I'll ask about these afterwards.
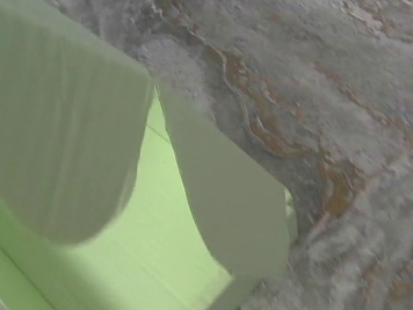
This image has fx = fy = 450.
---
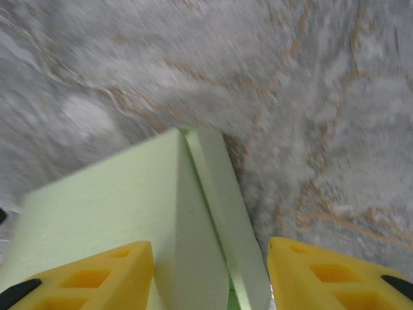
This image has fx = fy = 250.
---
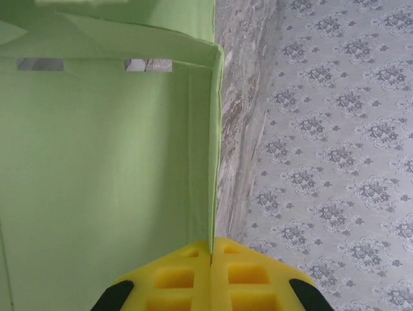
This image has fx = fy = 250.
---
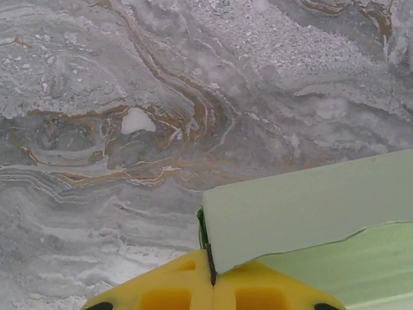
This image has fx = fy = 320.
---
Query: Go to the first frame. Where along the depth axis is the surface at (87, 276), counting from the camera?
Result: 22.8 centimetres
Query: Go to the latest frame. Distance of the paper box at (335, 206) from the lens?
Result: 8.7 centimetres
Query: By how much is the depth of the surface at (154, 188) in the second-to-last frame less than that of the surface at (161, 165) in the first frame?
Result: 9.5 centimetres
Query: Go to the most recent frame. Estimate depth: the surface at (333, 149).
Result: 21.7 centimetres
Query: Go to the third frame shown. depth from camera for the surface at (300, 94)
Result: 55.7 centimetres
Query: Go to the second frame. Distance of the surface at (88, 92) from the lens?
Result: 20.4 centimetres
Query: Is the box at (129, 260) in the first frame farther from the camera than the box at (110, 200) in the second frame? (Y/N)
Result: Y
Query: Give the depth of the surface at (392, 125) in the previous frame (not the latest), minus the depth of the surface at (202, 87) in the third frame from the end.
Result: 31.8 centimetres
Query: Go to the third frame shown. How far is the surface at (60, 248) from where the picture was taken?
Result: 13.4 centimetres
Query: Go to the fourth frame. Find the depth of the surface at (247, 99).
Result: 21.9 centimetres
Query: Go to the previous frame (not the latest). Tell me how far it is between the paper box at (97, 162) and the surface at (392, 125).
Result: 54.1 centimetres
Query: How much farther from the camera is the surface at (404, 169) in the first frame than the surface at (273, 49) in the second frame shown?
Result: 7.0 centimetres
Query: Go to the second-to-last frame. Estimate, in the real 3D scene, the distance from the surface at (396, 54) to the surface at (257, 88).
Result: 29.3 centimetres
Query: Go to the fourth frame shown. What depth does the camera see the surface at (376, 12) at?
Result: 24.5 centimetres
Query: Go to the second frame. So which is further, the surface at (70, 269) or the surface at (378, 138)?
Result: The surface at (378, 138)
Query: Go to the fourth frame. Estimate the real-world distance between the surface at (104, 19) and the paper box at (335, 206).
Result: 20.4 centimetres
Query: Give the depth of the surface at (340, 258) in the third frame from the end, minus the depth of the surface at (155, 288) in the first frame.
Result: -14.3 centimetres
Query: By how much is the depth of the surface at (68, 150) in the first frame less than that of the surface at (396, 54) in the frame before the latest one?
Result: 42.0 centimetres
